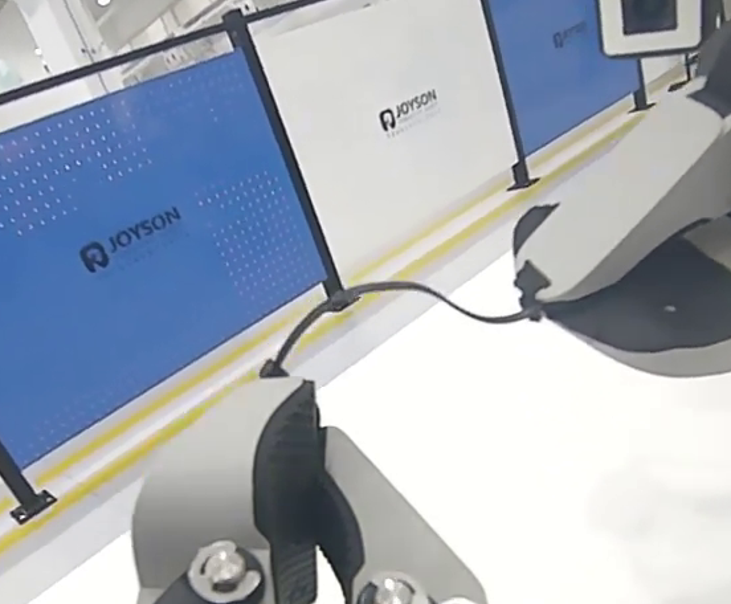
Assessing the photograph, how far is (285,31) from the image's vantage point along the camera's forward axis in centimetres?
266.8

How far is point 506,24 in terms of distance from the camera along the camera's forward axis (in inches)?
135.36

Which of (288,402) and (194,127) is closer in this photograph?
(288,402)

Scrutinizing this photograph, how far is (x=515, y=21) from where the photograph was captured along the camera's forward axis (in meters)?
3.474

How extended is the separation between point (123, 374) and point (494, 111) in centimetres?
226.2

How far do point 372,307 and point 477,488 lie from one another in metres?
2.295

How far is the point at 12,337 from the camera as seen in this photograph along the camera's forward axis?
1895mm

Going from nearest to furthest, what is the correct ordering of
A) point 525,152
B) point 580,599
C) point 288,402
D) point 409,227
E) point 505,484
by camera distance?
point 288,402
point 580,599
point 505,484
point 409,227
point 525,152

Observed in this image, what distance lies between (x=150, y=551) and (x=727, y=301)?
0.123 meters

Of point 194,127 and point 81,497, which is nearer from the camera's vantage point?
point 81,497

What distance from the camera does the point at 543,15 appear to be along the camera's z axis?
3607 millimetres

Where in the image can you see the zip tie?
[428,294]

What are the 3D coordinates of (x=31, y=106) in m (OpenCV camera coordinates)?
(-1.132, -0.666, 2.179)

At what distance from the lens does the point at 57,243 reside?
200.6 centimetres

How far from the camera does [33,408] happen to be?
1928mm

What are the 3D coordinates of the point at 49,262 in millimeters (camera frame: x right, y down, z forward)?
(-1005, -134, 1986)

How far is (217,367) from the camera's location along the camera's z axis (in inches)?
96.02

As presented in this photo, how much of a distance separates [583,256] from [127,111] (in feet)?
7.531
